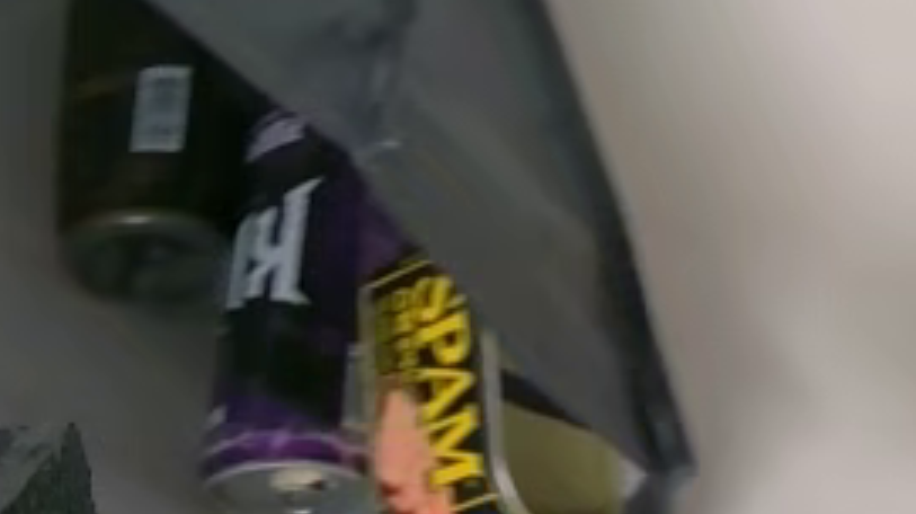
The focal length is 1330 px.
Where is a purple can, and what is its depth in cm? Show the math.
Pixel: (282, 437)
Edges: (223, 322), (358, 320)
Size in pixels = √((358 - 223)² + (322 - 320)²) = 135 px
Real size ≈ 4.0 cm
Distance = focal length × real size / size in pixels = 1330 × 4.0 / 135 = 39.4 cm
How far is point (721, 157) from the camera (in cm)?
45.1
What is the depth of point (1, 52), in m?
0.492
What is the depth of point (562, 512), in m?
0.361
